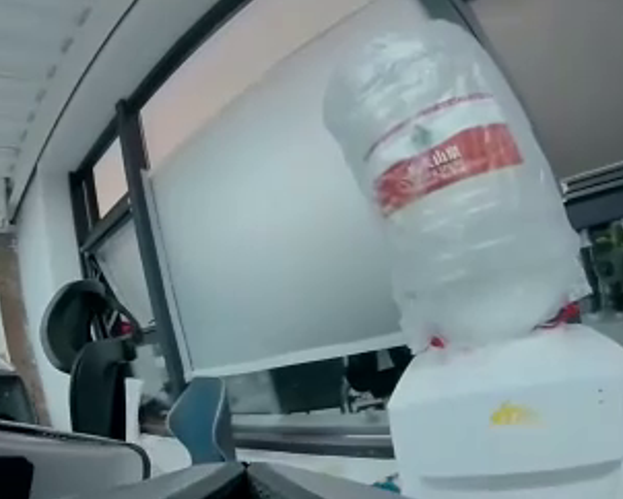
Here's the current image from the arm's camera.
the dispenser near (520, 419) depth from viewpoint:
277mm
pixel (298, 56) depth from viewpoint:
1281mm
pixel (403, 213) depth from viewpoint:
415mm
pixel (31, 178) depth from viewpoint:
2043mm
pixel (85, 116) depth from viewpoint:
1777mm
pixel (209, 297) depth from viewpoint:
1499mm
